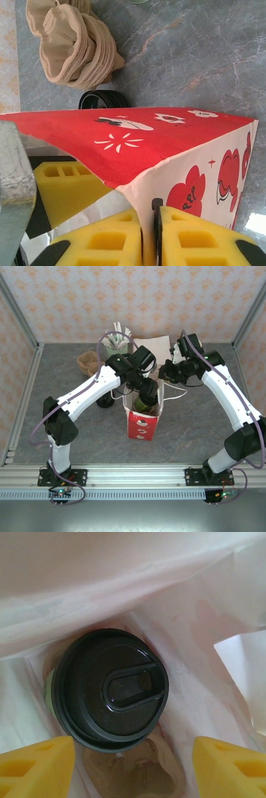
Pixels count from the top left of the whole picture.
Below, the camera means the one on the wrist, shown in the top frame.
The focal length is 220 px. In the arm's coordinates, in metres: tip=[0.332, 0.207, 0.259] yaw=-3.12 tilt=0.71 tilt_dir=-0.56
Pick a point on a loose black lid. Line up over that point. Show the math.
Loose black lid: pixel (101, 100)
Where the gripper would land: (191, 191)
Error right in the picture ≈ -0.230 m
Error up in the picture ≈ 0.067 m
Picture right, in the arm's axes = (cos(yaw), sin(yaw)) = (cos(-3.12), sin(-3.12)) = (-1.000, -0.022)
Picture up, in the arm's axes = (-sin(yaw), cos(yaw)) = (0.022, -1.000)
Move = error right × picture right + error up × picture up = -0.230 × (-1.000, -0.022) + 0.067 × (0.022, -1.000) = (0.231, -0.062) m
Target = tip + move = (0.332, 0.207) + (0.231, -0.062) = (0.563, 0.145) m
Length of the move = √(0.231² + (-0.062)²) = 0.239 m
Lined up before the move (within 0.02 m)? 0.239 ≥ 0.02, so no
